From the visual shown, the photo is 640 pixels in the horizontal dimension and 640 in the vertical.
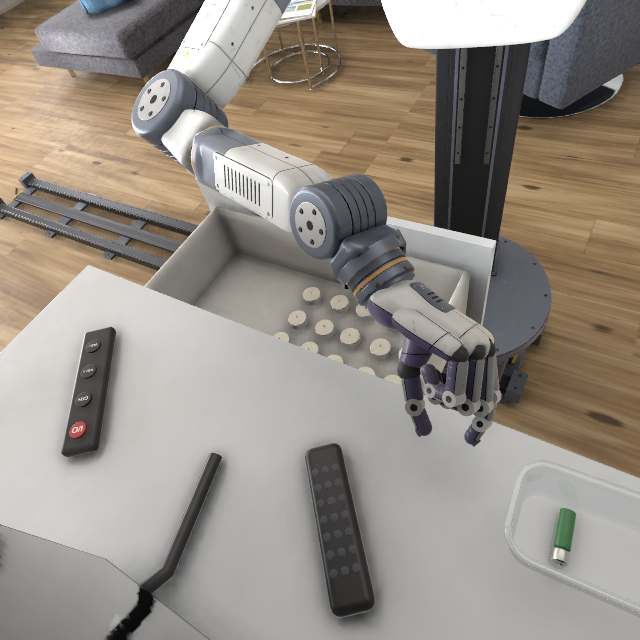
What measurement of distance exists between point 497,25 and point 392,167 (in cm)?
143.7

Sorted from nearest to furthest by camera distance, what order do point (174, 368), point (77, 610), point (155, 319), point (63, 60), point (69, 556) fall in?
point (77, 610) → point (69, 556) → point (174, 368) → point (155, 319) → point (63, 60)

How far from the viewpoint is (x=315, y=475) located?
0.485 meters

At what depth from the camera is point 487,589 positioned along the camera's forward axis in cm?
41.9

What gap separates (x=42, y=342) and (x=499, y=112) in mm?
906

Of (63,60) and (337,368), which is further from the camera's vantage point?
(63,60)

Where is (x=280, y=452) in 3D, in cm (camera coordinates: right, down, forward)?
(-4.5, 15.1, 53.2)

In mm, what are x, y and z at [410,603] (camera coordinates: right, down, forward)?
(82, 258, 424)

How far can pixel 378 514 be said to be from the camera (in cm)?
47.3

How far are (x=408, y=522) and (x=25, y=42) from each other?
16.228 ft

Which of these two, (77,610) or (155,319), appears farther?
(155,319)

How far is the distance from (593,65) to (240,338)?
1783 mm

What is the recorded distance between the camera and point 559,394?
1301 millimetres

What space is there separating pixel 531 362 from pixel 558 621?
1071 millimetres

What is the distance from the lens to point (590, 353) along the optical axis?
1.355 m

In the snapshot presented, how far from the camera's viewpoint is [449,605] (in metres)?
0.417

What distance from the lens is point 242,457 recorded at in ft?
1.760

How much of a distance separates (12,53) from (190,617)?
4.767 meters

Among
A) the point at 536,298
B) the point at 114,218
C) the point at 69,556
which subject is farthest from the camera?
the point at 114,218

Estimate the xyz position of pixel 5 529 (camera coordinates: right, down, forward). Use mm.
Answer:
(-228, 152, 338)

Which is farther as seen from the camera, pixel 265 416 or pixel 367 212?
pixel 265 416

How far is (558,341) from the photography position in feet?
4.581

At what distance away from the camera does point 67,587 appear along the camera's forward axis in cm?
29.8
